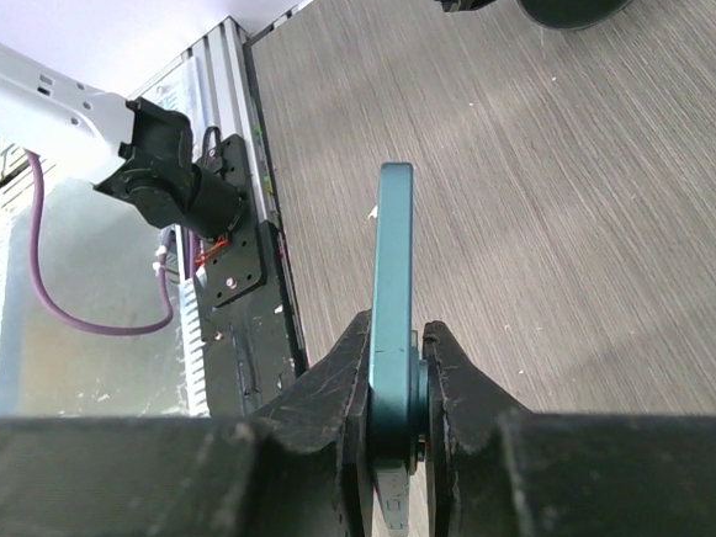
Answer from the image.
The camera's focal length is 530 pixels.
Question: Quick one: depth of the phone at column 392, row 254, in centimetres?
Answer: 10.7 cm

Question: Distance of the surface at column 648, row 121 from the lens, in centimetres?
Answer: 36.8 cm

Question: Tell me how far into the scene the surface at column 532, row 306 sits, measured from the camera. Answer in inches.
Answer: 14.7 in

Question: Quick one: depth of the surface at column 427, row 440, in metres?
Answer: 0.101 m

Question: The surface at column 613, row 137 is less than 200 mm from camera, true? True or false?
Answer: false

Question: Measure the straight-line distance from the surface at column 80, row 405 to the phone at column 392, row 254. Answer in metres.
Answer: 0.628 m

